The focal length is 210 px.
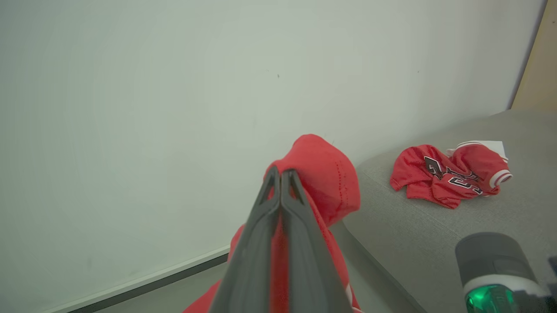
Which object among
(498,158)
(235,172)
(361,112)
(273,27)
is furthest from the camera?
(361,112)

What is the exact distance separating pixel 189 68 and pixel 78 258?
1.913ft

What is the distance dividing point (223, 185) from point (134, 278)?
399 mm

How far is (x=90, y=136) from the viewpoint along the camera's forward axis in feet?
1.457

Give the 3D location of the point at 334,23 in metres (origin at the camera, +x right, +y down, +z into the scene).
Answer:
(0.149, -0.395, 0.573)

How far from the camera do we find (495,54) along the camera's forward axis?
3.080 feet

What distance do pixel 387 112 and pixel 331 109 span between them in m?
0.263

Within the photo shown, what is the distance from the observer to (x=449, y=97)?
91.6 centimetres

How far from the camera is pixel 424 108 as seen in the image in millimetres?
875

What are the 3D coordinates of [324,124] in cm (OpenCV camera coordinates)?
(14.6, -13.6, 69.9)

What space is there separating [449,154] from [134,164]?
0.765 m

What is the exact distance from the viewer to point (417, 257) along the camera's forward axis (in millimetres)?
467

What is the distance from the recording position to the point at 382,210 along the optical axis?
54.5cm

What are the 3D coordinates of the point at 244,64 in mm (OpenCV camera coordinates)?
(-90, -255, 523)

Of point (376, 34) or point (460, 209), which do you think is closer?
point (460, 209)

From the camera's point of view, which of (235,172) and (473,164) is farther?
(235,172)

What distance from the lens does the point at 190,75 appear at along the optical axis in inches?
19.03

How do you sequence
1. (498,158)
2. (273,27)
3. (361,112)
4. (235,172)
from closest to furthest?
(498,158), (273,27), (235,172), (361,112)

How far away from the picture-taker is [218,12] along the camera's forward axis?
45.5 centimetres

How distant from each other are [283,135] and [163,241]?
0.485 m

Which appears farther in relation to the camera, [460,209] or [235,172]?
[235,172]

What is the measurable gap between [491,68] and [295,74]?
1.085m

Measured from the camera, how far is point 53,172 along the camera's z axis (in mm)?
438
